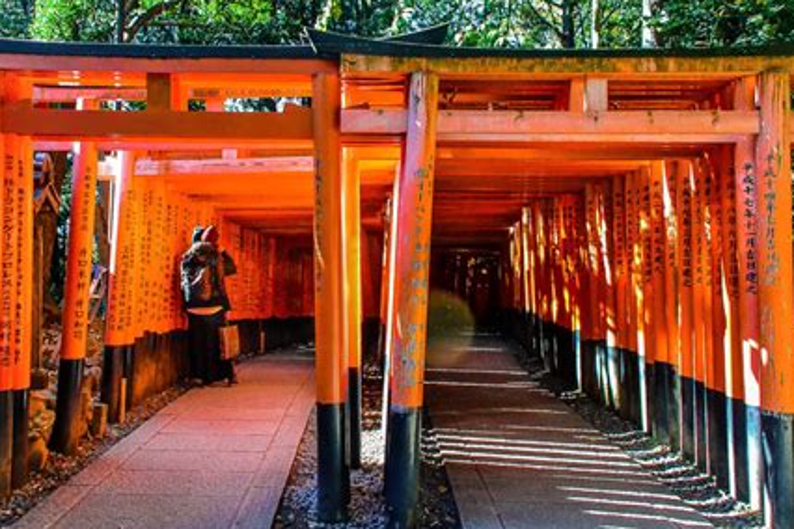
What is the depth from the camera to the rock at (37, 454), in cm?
607.0
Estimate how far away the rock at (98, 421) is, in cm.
725.0
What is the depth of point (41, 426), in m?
6.383
